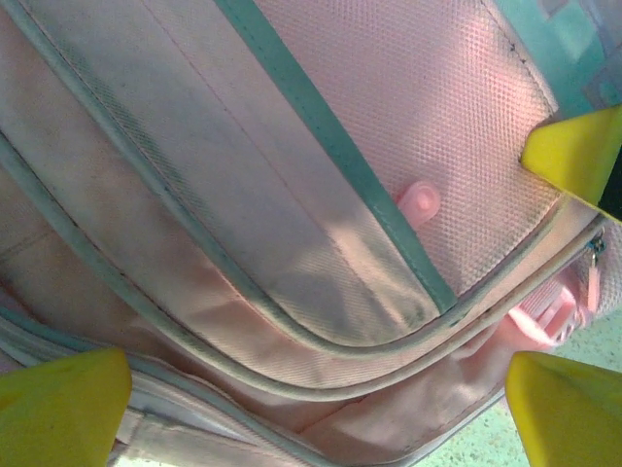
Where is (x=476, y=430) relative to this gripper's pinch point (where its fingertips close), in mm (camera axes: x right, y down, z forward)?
(100, 86, 135)

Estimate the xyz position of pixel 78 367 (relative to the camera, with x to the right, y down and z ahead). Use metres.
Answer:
(-0.049, 0.028, 0.079)

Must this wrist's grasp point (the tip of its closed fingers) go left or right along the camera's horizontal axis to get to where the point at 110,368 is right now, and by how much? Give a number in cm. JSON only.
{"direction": "left", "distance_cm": 4.7}

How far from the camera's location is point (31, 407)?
0.213 ft

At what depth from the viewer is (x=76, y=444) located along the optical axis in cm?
7.5

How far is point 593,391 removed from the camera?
0.226ft

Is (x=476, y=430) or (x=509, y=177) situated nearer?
(x=509, y=177)

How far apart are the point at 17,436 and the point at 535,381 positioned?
0.099 metres

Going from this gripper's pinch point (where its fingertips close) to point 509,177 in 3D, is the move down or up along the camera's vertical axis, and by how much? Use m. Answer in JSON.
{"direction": "up", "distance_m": 0.056}

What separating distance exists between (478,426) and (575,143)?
7.00 inches

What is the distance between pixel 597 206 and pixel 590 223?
0.051 m

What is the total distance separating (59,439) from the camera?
7.1 centimetres

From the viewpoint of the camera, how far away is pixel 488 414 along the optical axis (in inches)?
9.12

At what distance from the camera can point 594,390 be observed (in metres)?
0.069

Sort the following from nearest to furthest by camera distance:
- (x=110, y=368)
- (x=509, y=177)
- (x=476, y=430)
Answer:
1. (x=110, y=368)
2. (x=509, y=177)
3. (x=476, y=430)

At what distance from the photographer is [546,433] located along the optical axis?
79mm

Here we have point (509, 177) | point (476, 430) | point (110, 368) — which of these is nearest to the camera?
point (110, 368)

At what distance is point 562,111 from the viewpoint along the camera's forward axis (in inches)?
6.38

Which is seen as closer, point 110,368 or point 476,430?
point 110,368

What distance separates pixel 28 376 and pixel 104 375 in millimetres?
14

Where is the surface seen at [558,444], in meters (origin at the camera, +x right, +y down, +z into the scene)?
(0.050, 0.042, 0.075)

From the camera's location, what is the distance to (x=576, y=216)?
0.539 feet

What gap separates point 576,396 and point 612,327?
0.271m

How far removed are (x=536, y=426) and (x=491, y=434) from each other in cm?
18.2

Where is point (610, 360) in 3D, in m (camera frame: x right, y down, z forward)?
(0.217, 0.092, 0.270)
